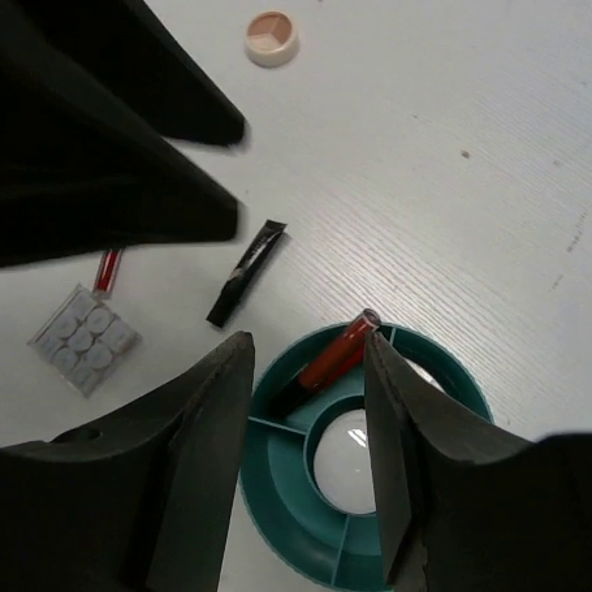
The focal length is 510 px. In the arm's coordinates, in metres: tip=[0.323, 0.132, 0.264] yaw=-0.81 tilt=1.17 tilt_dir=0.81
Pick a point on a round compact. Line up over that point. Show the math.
Round compact: pixel (272, 42)
Spot straight below the gripper: (349, 395)
Gap right in the picture ≈ -0.071 m
Gap up in the picture ≈ 0.314 m
Picture right, in the arm's axes = (cos(yaw), sin(yaw)) = (cos(-0.81), sin(-0.81)) = (0.689, -0.724)
Picture up, in the arm's axes = (-sin(yaw), cos(yaw)) = (0.724, 0.689)
Move = gap right * picture right + gap up * picture up = -0.071 * (0.689, -0.724) + 0.314 * (0.724, 0.689) = (0.178, 0.268) m
Goal = tip + move = (0.323, 0.132) + (0.178, 0.268) = (0.501, 0.400) m
Length of the move = sqrt(0.178^2 + 0.268^2) = 0.322 m
Lined up before the move (within 0.02 m)? 0.322 >= 0.02, so no
